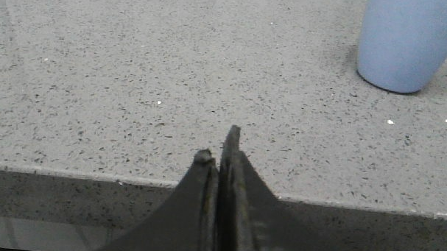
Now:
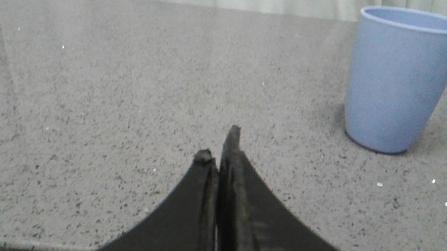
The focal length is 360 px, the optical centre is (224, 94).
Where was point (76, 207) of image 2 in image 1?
[79, 135]
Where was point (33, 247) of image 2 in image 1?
[35, 171]
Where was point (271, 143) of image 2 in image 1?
[279, 81]
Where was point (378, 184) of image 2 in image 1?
[390, 122]
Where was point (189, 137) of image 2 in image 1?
[194, 72]
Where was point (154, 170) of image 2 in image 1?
[158, 102]
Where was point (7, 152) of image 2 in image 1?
[5, 81]
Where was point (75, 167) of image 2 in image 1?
[76, 97]
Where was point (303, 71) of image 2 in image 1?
[313, 11]
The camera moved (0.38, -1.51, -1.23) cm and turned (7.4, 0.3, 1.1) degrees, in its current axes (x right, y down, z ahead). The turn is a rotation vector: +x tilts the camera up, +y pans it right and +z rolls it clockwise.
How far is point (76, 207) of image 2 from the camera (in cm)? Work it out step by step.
Same point in image 1: (79, 135)
Lens distortion: small
Without the rotation = (79, 135) rotated by (-7.4, -0.3, -1.1) degrees = (75, 186)
Shift in y = 186 - 207 = -21 px
Pixels from centre = 186 - 94 = 92 px
Depth = (focal length * move down - pixels from centre * move ahead) / shift = (360 * (-1.51) - 92 * (-1.23)) / (-21) = (-543.6 - (-113.16)) / (-21) = -430.44 / (-21) = 20.5 cm
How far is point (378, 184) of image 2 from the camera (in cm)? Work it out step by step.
Same point in image 1: (390, 122)
Lens distortion: small
Without the rotation = (390, 122) rotated by (-7.4, -0.3, -1.1) degrees = (392, 166)
Shift in y = 166 - 184 = -18 px
Pixels from centre = 166 - 94 = 72 px
Depth = (focal length * move down - pixels from centre * move ahead) / shift = (360 * (-1.51) - 72 * (-1.23)) / (-18) = (-543.6 - (-88.56)) / (-18) = -455.04 / (-18) = 25.3 cm
